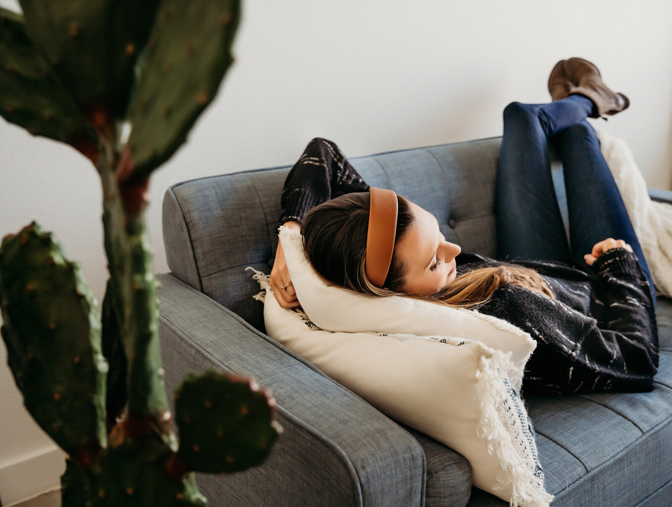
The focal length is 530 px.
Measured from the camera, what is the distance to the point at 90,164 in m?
1.39

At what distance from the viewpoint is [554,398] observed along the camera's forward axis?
3.87 ft

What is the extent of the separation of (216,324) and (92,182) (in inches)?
25.0

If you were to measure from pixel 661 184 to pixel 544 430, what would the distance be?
2.69 metres

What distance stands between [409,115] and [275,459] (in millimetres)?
1465

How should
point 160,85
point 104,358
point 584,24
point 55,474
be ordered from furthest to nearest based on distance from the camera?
point 584,24, point 55,474, point 104,358, point 160,85

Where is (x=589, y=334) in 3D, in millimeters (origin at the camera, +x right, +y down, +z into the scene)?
(559, 180, 1166)

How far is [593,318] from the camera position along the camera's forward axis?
134 centimetres

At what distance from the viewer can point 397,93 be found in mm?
1912

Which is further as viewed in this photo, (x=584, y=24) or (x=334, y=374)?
(x=584, y=24)

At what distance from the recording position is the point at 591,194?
1695mm

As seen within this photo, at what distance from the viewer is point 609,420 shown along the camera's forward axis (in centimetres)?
109

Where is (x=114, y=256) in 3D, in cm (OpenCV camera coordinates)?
(-19, 0, 45)

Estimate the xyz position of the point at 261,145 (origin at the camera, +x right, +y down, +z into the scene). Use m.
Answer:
(-0.23, -0.34, 1.66)

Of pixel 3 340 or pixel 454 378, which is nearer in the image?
pixel 3 340

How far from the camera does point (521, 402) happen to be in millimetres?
871

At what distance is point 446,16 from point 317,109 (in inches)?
26.1

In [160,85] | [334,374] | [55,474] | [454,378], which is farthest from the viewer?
[55,474]

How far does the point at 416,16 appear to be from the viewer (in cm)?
188

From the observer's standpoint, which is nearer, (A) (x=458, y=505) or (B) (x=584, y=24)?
(A) (x=458, y=505)

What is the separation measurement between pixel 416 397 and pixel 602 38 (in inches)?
93.3

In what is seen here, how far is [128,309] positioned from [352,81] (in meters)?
1.50

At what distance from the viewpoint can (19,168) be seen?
1313mm
